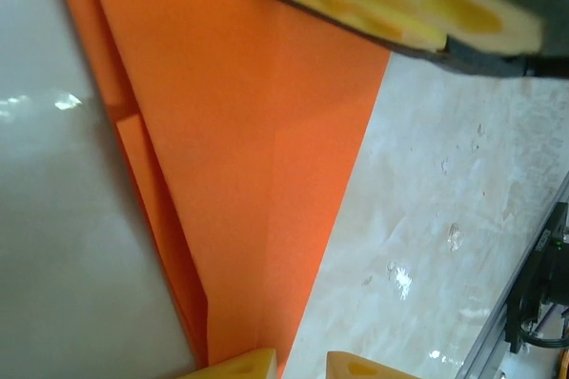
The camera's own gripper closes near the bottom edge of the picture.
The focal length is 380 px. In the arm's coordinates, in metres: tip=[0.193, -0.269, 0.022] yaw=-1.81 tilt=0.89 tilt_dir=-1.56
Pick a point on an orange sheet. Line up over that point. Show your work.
Orange sheet: pixel (254, 94)
Where the gripper would land: (276, 355)
Offset right in the picture ~ -0.004 m
Offset up in the picture ~ 0.065 m
Picture right, in the arm's axes = (cos(yaw), sin(yaw)) = (cos(-1.81), sin(-1.81)) = (-0.237, -0.972)
Picture up, in the arm's axes = (-sin(yaw), cos(yaw)) = (0.972, -0.237)
Move = offset right * picture right + offset up * picture up = -0.004 * (-0.237, -0.972) + 0.065 * (0.972, -0.237) = (0.064, -0.012) m
New position = tip + move = (0.193, -0.269) + (0.064, -0.012) = (0.257, -0.281) m
Distance to move = sqrt(0.064**2 + (-0.012)**2) = 0.065 m
Lined up already (within 0.02 m)? 0.065 >= 0.02, so no
